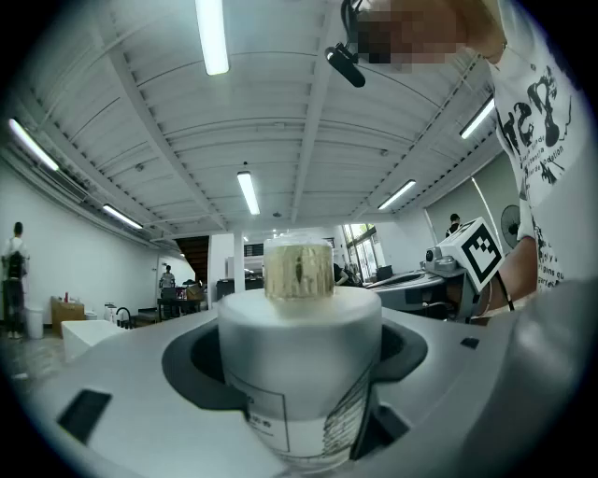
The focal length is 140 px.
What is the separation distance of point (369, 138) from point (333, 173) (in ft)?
3.919

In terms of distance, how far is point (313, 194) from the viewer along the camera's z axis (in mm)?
4120

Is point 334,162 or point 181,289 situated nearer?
point 334,162

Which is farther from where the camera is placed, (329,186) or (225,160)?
(329,186)

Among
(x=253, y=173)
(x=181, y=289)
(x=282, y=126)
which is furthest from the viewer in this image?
(x=181, y=289)

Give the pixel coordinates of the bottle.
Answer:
(300, 373)

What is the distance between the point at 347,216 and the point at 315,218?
145.0 centimetres

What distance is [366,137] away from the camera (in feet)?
7.598

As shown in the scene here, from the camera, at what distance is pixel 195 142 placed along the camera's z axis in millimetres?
1900

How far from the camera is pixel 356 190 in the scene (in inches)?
163.96

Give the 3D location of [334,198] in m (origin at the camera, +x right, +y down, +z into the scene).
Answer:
(1.189, -1.299, 4.474)

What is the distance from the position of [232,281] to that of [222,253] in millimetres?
1811

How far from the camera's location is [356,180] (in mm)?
3666

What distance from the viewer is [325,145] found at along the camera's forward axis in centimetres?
248.4

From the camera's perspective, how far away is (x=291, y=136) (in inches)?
87.96

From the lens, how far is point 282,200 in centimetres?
419.2

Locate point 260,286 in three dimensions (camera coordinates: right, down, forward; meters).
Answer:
(-1.400, 1.764, 4.859)

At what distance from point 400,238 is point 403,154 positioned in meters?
4.875
